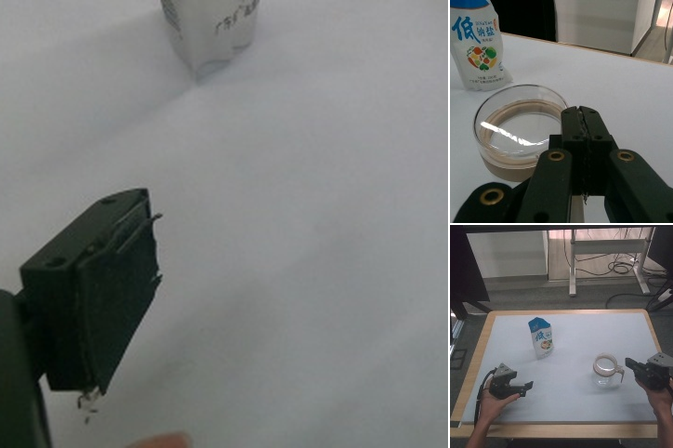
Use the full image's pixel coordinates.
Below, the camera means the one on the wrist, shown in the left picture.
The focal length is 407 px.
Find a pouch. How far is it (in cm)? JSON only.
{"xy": [208, 32], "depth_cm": 18.6}
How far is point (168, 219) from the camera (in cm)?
15.5
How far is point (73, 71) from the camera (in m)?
0.188
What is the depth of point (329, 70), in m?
0.217
